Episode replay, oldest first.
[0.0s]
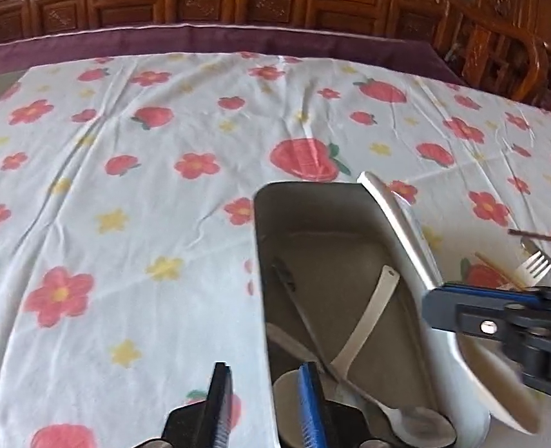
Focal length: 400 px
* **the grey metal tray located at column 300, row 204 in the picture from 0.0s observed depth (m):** 0.311
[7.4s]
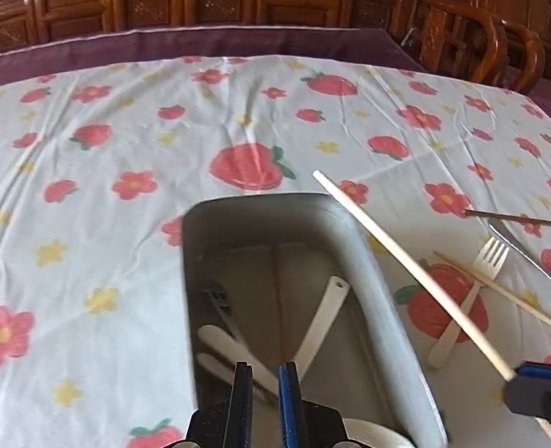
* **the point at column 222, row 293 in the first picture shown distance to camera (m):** 0.285
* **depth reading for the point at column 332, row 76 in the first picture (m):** 0.596
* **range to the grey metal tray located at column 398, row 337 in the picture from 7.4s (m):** 0.217
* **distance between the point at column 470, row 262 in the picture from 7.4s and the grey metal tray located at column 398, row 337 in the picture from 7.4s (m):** 0.163
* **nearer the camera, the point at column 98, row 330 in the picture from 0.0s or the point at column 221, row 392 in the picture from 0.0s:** point at column 221, row 392 in the picture from 0.0s
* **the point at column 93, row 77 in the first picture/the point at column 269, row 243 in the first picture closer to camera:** point at column 269, row 243 in the first picture
